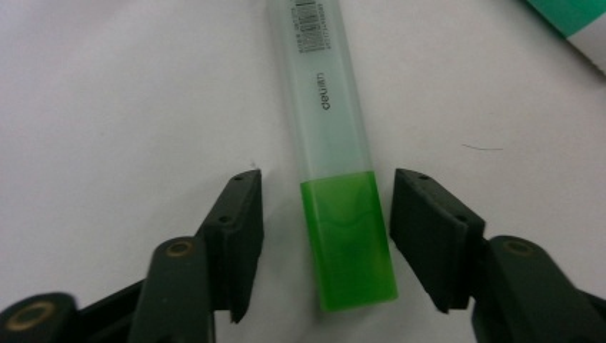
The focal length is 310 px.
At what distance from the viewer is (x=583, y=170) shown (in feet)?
0.368

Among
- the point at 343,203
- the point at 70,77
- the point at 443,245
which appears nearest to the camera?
the point at 443,245

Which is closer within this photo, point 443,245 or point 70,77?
point 443,245

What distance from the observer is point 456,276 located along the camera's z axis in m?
0.069

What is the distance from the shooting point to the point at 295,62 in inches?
4.17

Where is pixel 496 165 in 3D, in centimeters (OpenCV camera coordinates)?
(7.1, -0.2, 11.2)

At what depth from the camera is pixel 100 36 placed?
11.8 cm

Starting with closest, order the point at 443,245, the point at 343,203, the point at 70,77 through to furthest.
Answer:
the point at 443,245 < the point at 343,203 < the point at 70,77

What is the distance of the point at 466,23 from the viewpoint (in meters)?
0.120

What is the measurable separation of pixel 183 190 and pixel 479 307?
3.72 inches

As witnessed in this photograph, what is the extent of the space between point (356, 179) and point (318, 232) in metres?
0.020

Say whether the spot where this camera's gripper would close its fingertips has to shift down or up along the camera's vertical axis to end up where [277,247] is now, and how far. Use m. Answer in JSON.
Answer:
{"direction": "down", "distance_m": 0.019}

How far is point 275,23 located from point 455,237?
97 millimetres

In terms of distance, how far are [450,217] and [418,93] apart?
0.063 m

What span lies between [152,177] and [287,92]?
5.7 cm

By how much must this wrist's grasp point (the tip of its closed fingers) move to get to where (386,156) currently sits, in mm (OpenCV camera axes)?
(21, -13, -1)

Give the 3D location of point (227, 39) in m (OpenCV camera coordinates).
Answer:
(-0.029, -0.051, 0.119)

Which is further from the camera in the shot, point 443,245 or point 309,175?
point 309,175

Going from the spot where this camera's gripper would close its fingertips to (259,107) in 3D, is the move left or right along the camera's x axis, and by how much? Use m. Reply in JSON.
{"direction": "left", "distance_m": 0.026}

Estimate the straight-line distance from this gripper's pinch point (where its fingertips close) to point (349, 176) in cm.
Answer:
1.8

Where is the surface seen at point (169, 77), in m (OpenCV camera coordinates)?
(-0.050, -0.035, 0.116)

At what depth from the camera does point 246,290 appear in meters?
0.073

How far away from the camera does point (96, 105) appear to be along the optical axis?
0.376ft

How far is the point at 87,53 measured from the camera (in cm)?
11.7

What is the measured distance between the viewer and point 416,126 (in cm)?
11.4

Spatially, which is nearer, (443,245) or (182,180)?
(443,245)

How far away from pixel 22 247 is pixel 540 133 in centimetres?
19.0
